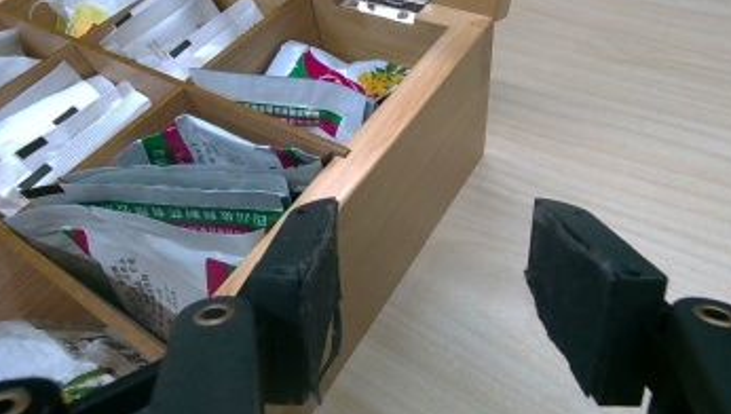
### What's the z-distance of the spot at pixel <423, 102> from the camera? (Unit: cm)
14.3 cm

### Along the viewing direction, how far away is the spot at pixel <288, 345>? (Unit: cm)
7.3 cm

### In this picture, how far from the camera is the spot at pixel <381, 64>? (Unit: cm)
18.1 cm

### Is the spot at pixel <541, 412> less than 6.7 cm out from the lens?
no

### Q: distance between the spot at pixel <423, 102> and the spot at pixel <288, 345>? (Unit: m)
0.093 m

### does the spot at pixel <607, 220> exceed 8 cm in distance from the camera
yes

